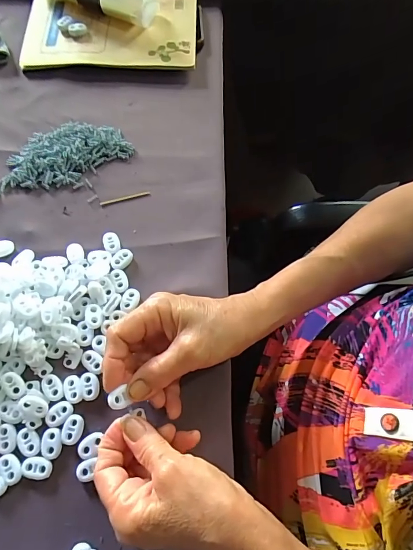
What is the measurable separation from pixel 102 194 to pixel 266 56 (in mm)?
370

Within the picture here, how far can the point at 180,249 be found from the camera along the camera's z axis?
0.358m

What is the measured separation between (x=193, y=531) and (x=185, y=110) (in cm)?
41.1

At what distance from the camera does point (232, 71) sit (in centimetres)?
59.2

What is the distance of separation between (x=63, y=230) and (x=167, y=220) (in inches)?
4.01

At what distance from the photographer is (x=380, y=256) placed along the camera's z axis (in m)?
0.316

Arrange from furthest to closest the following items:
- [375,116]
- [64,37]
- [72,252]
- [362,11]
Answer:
[375,116]
[362,11]
[64,37]
[72,252]

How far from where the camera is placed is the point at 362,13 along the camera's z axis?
539 mm

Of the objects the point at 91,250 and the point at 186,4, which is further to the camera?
the point at 186,4

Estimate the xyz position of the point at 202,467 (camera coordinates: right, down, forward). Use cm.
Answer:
(-0.2, 11.8, 22.2)

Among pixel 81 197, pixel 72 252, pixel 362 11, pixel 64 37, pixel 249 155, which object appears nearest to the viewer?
pixel 72 252

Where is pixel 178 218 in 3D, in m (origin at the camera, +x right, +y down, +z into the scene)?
(-0.028, -0.056, 0.374)

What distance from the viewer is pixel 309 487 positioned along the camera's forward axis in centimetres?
26.0

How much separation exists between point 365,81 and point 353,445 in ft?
2.029

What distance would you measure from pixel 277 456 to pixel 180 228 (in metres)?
0.224

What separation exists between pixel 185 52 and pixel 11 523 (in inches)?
19.85

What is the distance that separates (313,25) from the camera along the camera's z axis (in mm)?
541

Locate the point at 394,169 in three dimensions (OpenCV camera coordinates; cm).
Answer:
(40.7, -22.5, 82.0)

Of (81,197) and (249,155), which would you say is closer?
(81,197)

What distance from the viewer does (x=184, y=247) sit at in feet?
1.177

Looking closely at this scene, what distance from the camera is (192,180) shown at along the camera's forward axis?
1.299 ft

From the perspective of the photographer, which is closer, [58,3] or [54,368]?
[54,368]

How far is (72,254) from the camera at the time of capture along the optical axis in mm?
343
